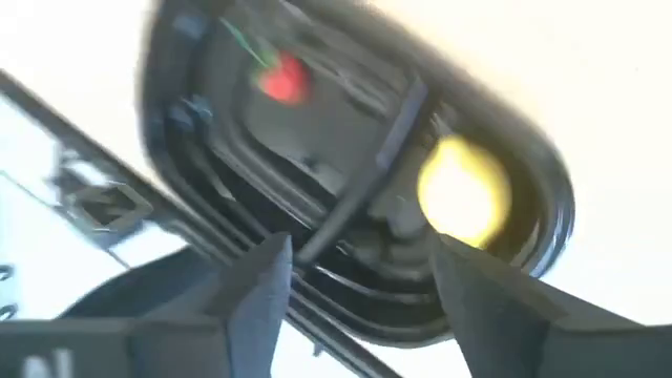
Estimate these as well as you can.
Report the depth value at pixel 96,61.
27.5 cm
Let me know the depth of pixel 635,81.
14.8 cm
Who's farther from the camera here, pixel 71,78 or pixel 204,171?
pixel 71,78
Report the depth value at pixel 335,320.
21.5 cm
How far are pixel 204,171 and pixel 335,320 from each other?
13.5 cm
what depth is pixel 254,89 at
22.3 cm
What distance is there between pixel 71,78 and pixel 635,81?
39.6 cm
